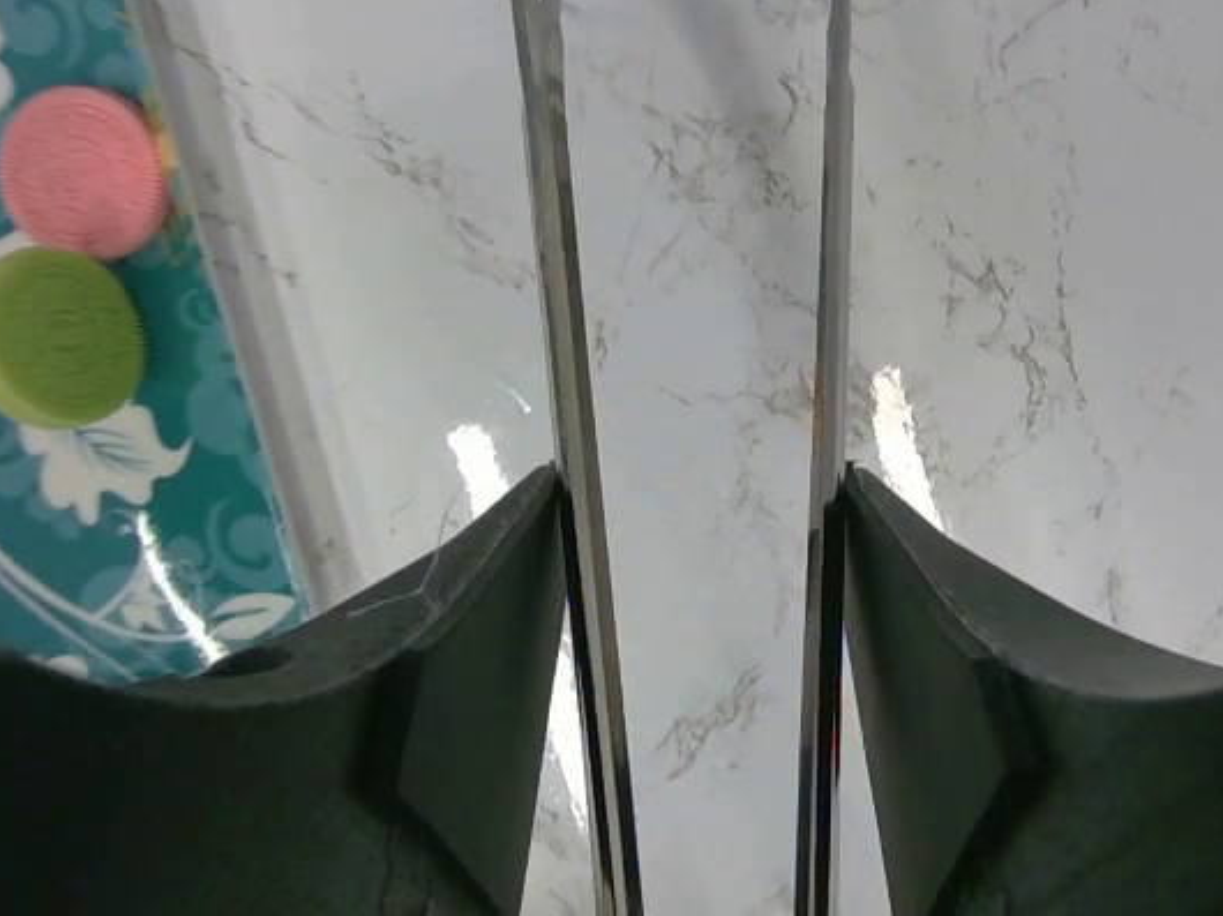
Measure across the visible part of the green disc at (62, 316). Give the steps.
True span ≈ 4.3 cm
Edges: (62, 250), (62, 428)
Span in the image = 428 - 250 = 178 px
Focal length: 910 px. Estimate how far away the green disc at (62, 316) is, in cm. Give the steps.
Depth = focal length · true span / span in the image = 910 · 4.3 / 178 = 22.0 cm
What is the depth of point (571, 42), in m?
0.228
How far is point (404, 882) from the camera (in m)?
0.071
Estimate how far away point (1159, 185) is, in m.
0.221
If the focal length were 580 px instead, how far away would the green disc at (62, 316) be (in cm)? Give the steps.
Depth = focal length · true span / span in the image = 580 · 4.3 / 178 = 14.0 cm
